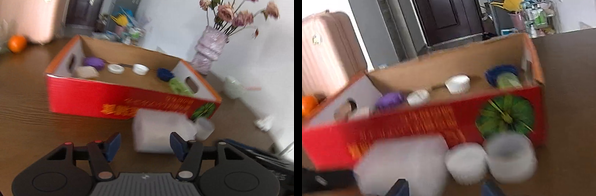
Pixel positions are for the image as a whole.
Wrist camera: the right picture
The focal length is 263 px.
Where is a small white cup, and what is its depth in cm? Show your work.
Pixel: (511, 156)
Opposite edges: (486, 162), (535, 153)
Size in pixels = √((535 − 486)² + (162 − 153)²) = 50 px
Actual size ≈ 4.4 cm
Depth = focal length × actual size / size in pixels = 263 × 4.4 / 50 = 23.1 cm
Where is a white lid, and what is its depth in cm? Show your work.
Pixel: (467, 162)
Opposite edges: (445, 165), (486, 163)
Size in pixels = √((486 − 445)² + (165 − 163)²) = 41 px
Actual size ≈ 3.8 cm
Depth = focal length × actual size / size in pixels = 263 × 3.8 / 41 = 24.4 cm
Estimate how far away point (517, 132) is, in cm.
24.0
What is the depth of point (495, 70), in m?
0.42
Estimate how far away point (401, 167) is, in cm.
23.0
